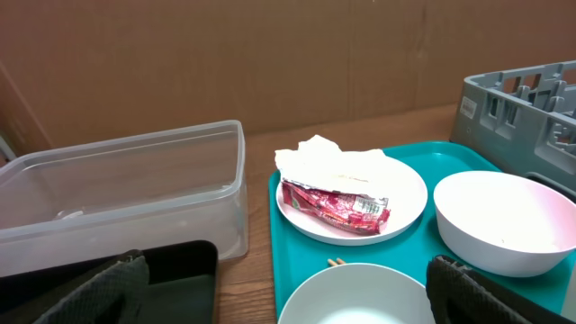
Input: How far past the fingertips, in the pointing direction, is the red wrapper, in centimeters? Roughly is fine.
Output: 20
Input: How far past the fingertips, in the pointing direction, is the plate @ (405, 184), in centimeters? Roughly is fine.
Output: 26
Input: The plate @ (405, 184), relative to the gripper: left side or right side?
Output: right
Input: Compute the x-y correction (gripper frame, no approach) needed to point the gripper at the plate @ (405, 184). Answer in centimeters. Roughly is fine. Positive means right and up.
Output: [15, -12]
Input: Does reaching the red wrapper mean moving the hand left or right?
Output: right
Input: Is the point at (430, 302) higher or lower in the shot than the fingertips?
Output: lower
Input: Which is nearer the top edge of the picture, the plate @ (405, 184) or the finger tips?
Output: the plate @ (405, 184)
